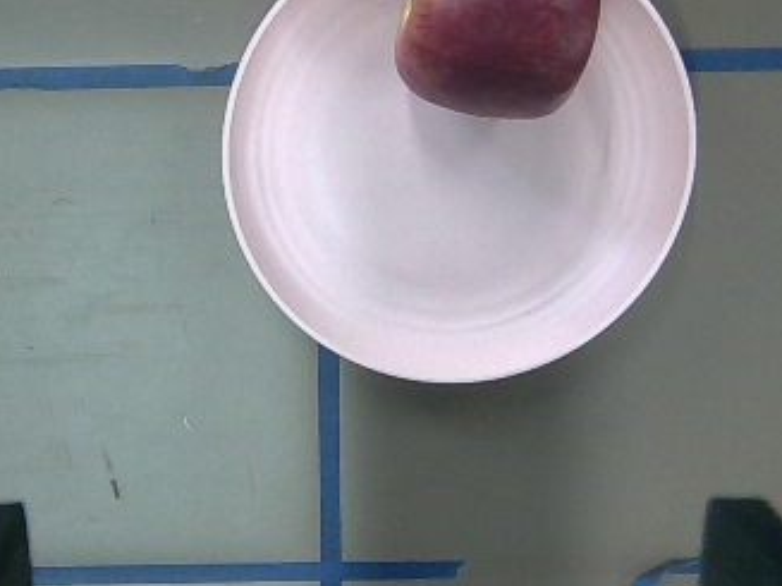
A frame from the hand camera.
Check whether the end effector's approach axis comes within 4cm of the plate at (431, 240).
no
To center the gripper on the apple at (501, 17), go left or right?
right
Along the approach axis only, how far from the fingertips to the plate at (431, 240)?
34.1cm
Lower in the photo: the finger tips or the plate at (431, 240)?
the finger tips
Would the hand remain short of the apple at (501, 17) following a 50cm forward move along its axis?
no
